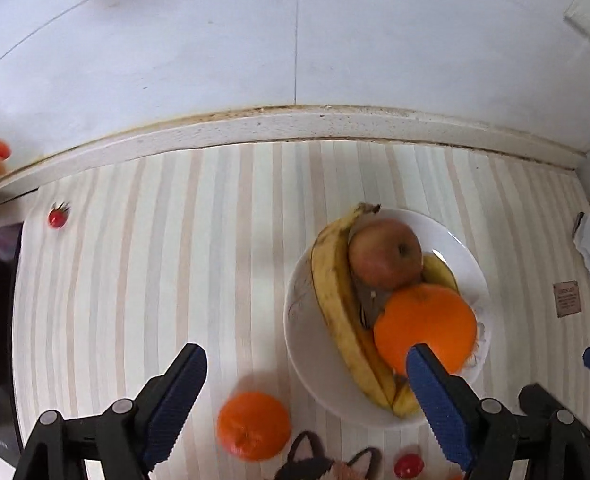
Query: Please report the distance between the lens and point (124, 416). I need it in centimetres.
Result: 6.0 centimeters or so.
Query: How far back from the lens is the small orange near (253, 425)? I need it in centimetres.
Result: The depth is 19.3 centimeters.
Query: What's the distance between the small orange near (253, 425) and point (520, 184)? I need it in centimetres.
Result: That's roughly 46.4 centimeters.
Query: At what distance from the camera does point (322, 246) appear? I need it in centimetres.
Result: Close to 24.4 centimeters.
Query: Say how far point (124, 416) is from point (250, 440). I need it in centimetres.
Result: Straight line: 16.9 centimeters.
